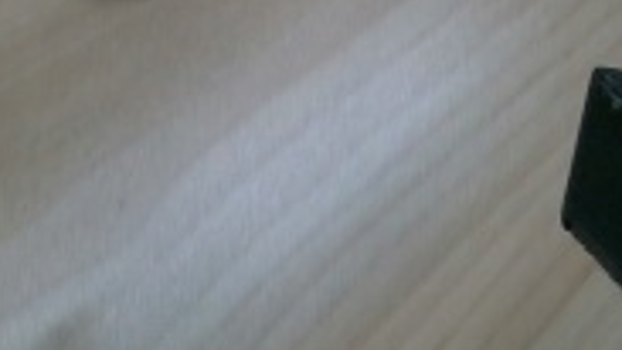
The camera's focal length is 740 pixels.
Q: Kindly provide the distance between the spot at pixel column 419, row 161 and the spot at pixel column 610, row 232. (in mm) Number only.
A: 77
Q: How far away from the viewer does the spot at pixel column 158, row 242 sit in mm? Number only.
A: 157
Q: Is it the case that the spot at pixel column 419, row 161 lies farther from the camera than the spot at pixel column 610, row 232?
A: Yes
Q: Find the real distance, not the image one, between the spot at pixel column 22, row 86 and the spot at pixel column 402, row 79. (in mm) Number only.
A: 91
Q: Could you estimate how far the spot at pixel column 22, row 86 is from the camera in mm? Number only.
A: 165
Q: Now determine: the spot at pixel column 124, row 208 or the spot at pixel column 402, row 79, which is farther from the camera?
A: spot at pixel column 402, row 79
